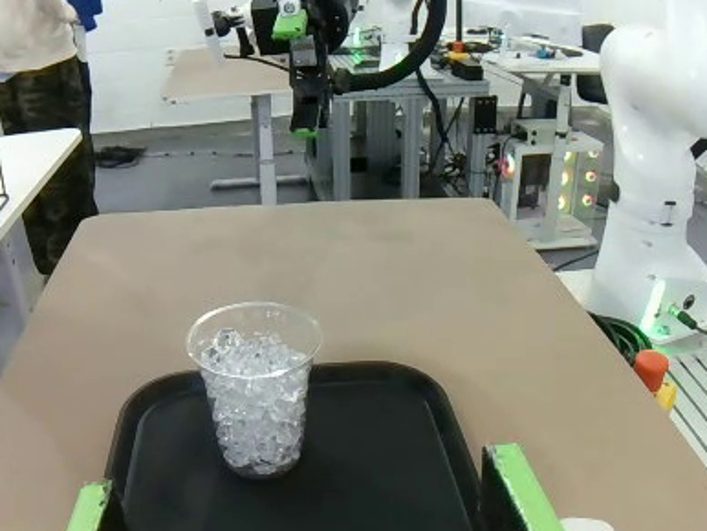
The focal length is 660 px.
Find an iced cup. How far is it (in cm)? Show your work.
Location: (251, 350)
Endpoints: (254, 303), (254, 476)
Size in pixels = 476 - 303 = 173 px
Real size ≈ 12.6 cm
Distance = focal length · real size / size in pixels = 660 · 12.6 / 173 = 48.1 cm
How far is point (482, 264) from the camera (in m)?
0.76
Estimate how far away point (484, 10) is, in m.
2.44
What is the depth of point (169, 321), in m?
0.66
